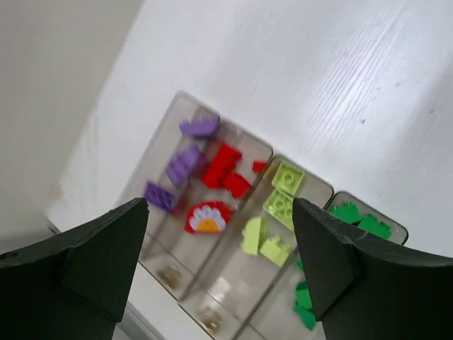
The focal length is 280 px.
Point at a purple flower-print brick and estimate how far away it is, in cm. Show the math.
Position in the image: (203, 127)
Opposite edges: (199, 119), (200, 137)
Size in the image = √((200 - 199)² + (137 - 119)²) = 18 px
Real size ≈ 2.6 cm
Depth = focal length · real size / size in the image = 280 · 2.6 / 18 = 40.4 cm
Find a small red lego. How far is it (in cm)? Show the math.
Position in the image: (235, 183)
Opposite edges: (226, 176), (244, 194)
Size in the image = √((244 - 226)² + (194 - 176)²) = 25 px
Real size ≈ 3.4 cm
Depth = focal length · real size / size in the image = 280 · 3.4 / 25 = 38.1 cm
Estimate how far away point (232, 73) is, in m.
0.409
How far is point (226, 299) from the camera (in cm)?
38.9
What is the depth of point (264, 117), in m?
0.386
